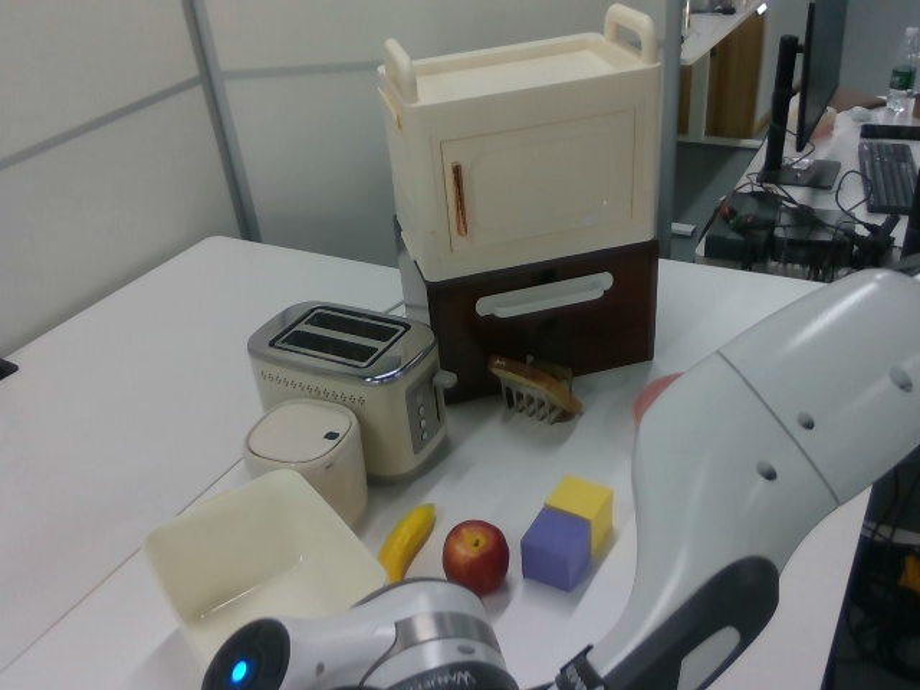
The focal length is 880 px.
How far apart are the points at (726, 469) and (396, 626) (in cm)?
21.4
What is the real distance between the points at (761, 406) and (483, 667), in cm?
21.5
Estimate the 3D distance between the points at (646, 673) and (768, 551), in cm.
9.0
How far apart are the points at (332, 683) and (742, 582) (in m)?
0.237
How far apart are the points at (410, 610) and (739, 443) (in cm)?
21.8
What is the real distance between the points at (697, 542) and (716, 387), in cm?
8.5
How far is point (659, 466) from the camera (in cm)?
47.8
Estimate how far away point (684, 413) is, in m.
0.482
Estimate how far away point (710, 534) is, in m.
0.448
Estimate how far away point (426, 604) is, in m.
0.532
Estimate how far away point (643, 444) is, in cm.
49.4
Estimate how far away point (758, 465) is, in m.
0.454
